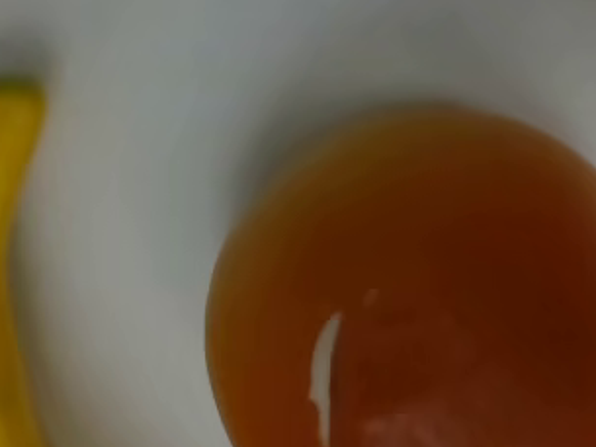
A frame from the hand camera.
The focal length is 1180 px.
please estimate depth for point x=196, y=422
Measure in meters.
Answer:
Approximately 0.205 meters.
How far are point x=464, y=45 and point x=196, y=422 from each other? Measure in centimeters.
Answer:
Roughly 7.8 centimeters.
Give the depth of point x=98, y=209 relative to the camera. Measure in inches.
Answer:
Roughly 7.5 inches.
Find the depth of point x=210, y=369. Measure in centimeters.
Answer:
About 17.3 centimeters.
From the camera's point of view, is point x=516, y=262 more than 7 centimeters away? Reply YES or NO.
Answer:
YES
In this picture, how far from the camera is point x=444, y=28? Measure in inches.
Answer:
That's 7.0 inches.
